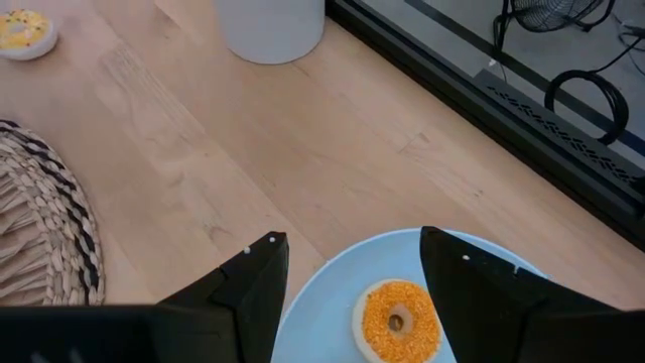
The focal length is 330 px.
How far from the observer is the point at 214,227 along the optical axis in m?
0.218

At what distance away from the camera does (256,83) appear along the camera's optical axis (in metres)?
0.273

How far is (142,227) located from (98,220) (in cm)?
3.2

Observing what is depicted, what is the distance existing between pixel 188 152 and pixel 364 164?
0.132 meters

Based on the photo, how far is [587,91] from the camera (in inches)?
45.33

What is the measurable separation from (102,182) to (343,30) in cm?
23.7

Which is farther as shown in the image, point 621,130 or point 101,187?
point 621,130

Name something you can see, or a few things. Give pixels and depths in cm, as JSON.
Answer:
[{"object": "orange donut", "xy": [399, 322], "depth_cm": 17.5}]

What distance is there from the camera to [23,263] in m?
0.203

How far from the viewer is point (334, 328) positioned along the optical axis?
7.34 inches

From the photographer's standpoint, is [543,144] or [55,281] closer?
[55,281]

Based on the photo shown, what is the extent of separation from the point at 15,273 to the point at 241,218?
0.462 feet

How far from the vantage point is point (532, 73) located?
1220 mm

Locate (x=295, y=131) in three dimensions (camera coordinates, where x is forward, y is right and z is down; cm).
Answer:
(25.2, -2.2, -4.2)

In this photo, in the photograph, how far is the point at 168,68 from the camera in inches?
11.06

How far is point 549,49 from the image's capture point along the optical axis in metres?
1.273

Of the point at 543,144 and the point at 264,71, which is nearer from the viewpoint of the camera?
the point at 543,144

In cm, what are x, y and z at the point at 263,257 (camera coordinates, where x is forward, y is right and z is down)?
(7.9, -1.5, 1.7)
